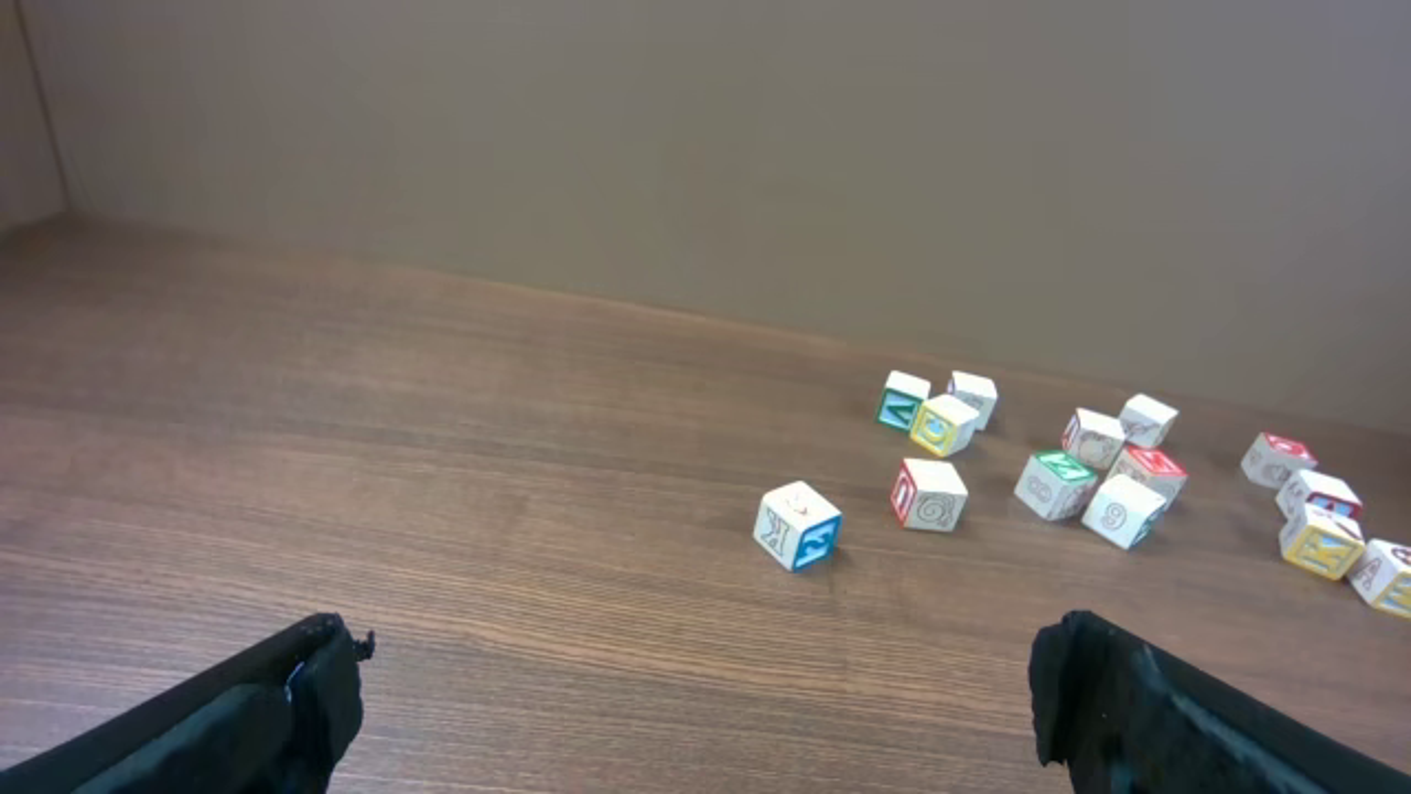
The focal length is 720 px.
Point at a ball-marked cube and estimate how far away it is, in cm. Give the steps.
Pixel: (796, 526)
Edge pixels: (765, 496), (828, 554)
Span in pixels = sqrt((828 - 765)^2 + (554 - 496)^2) = 86 px
Real span ≈ 4.6 cm
Distance from the camera = focal length * real span / span in pixels = 720 * 4.6 / 86 = 38.5 cm
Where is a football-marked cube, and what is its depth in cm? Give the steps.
Pixel: (929, 492)
Edge pixels: (894, 492), (966, 498)
Span in pixels = sqrt((966 - 894)^2 + (498 - 492)^2) = 72 px
Real span ≈ 4.0 cm
Distance from the camera = focal length * real span / span in pixels = 720 * 4.0 / 72 = 40.0 cm
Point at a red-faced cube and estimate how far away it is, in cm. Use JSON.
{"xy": [1275, 455], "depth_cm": 51.9}
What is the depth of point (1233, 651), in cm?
36.8
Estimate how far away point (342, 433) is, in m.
0.403
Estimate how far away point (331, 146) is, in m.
0.574
